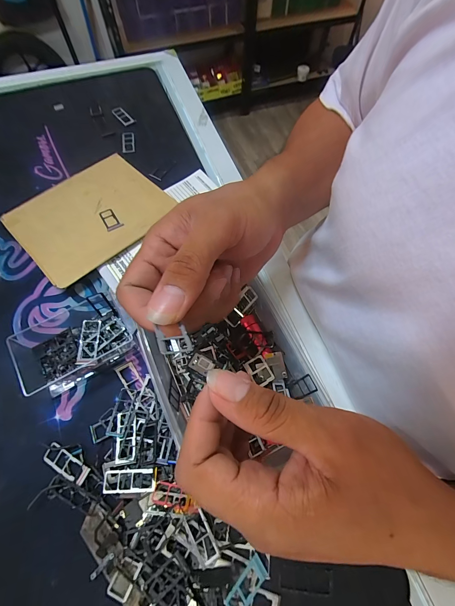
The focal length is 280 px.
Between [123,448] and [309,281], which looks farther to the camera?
[309,281]

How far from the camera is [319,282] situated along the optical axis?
24.5 cm

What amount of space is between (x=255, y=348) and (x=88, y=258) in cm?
19.5

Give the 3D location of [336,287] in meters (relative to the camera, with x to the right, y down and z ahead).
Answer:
(0.085, -0.012, 0.219)

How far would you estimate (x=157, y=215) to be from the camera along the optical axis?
32.8 cm

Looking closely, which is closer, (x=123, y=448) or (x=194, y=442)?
(x=194, y=442)

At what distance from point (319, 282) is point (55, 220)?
301 mm

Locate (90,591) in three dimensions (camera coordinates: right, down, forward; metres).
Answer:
(-0.094, 0.199, 0.196)

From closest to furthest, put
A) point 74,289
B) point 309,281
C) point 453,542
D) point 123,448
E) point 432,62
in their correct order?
1. point 453,542
2. point 432,62
3. point 123,448
4. point 309,281
5. point 74,289

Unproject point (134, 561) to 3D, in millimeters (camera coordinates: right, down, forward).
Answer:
(-66, 184, 201)

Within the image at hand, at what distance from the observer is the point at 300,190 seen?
0.253 meters

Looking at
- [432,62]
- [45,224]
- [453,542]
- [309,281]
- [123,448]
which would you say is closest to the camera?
[453,542]

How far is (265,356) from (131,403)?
0.122 m

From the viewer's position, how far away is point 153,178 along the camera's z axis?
368 millimetres

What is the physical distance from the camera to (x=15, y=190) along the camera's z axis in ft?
1.183

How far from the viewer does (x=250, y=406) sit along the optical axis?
13.2cm

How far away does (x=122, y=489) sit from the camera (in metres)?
0.215

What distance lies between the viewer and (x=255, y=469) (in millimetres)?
132

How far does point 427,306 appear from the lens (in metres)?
0.153

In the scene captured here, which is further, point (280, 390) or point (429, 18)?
point (280, 390)

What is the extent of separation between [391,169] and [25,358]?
0.323 meters

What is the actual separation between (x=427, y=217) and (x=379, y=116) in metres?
0.083

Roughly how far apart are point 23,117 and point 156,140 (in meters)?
0.201
